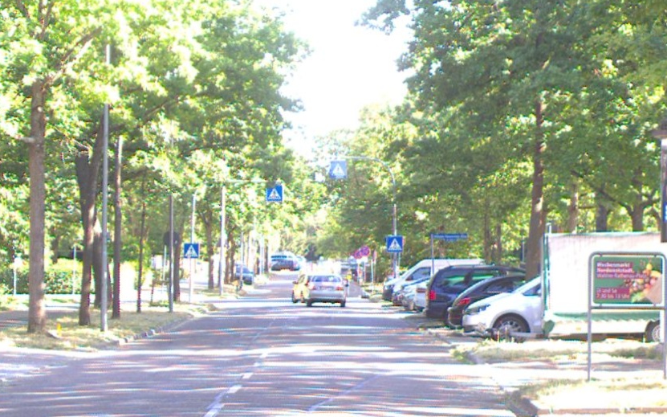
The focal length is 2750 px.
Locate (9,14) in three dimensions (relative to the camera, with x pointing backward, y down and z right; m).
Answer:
(-59.19, -4.14, -6.97)

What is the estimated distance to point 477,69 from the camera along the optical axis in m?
69.0

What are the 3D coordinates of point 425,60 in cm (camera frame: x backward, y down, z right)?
(-6598, -351, 220)

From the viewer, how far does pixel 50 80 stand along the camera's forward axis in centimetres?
6846

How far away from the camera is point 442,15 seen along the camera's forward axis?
207 ft

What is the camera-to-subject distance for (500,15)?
69205mm

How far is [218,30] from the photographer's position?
60.8m

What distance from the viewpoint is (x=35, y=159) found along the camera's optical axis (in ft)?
241

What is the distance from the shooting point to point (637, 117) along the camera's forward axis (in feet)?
194

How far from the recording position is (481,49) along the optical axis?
6505 centimetres

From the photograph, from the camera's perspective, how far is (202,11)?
192ft
